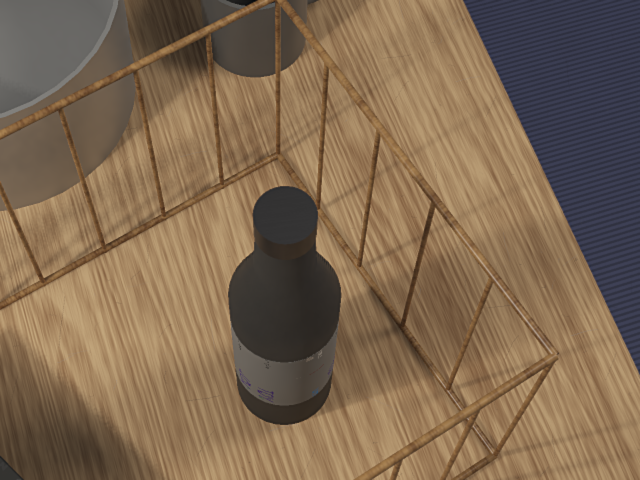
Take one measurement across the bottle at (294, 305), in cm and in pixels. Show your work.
Actual size ≈ 5.7 cm
Edge pixels: (229, 305), (339, 305)
Size in the image = 339 - 229 = 110 px
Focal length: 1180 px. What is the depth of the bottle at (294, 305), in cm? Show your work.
Depth = focal length * actual size / size in the image = 1180 * 5.7 / 110 = 61.1 cm
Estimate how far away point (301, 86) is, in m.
0.84
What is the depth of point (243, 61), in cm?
83.0
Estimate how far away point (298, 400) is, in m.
0.70
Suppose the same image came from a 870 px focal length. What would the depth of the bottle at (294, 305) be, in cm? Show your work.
Depth = focal length * actual size / size in the image = 870 * 5.7 / 110 = 45.1 cm
